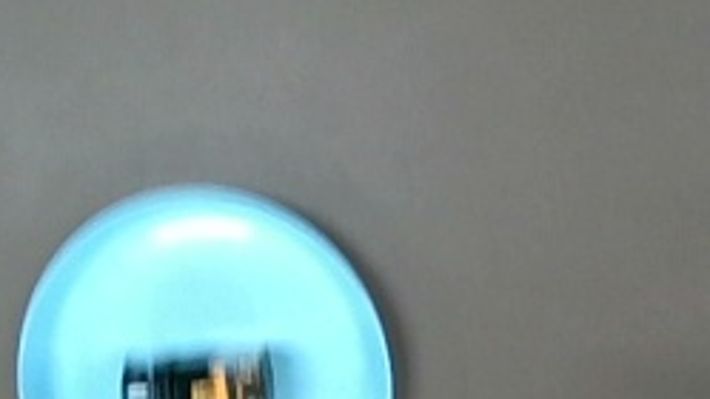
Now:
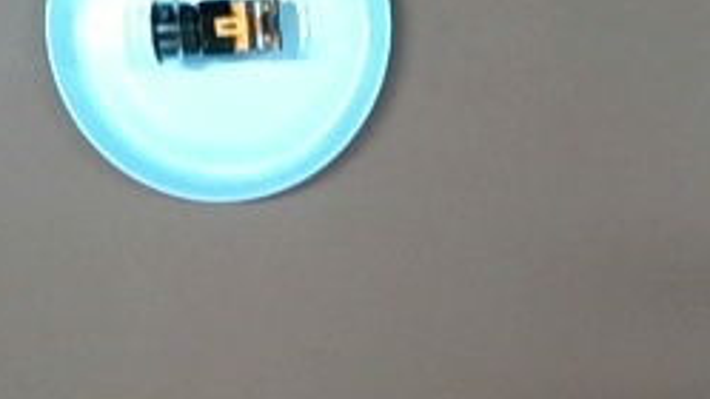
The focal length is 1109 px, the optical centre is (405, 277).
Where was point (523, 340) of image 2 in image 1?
out of view
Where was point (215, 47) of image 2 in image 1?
out of view
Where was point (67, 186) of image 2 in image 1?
out of view
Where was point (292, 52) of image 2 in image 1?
out of view
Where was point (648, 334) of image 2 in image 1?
out of view
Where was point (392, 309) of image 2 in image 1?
out of view
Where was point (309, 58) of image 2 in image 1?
out of view
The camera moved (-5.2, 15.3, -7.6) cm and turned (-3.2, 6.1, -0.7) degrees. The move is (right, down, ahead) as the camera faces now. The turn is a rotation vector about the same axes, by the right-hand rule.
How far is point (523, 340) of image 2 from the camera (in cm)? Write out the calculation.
Same point in image 1: out of view, so can't triangulate
Depth ≈ 61.8 cm
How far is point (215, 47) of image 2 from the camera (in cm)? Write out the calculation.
Same point in image 1: out of view, so can't triangulate
Depth ≈ 56.8 cm
